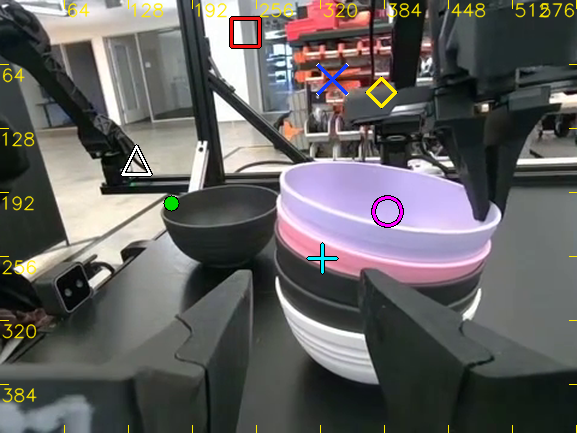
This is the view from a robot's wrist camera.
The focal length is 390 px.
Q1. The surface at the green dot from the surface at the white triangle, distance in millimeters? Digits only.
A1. 448

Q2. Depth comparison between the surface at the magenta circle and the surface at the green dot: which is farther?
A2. surface at the green dot

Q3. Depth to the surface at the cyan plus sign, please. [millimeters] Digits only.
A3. 227

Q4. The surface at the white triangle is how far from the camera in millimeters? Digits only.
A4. 879

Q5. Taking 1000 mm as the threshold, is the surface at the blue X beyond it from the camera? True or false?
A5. True.

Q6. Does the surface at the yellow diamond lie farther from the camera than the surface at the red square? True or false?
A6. False.

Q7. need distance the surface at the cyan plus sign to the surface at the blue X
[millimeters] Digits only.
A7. 2297

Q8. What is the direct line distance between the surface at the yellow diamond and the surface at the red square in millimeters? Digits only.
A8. 4929

